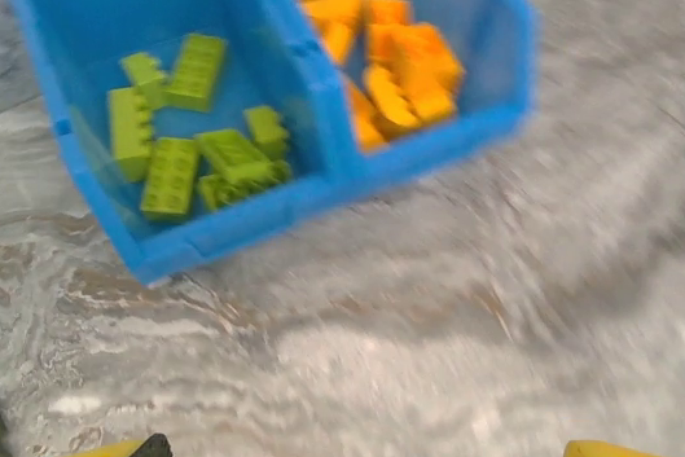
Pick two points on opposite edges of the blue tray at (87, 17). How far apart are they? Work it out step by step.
Real size ≈ 31.1 cm
Opposite edges: (52, 124), (518, 124)
Size in the image = 518 - 52 = 466 px
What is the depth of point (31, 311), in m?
0.355
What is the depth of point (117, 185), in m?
0.334
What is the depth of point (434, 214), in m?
0.401
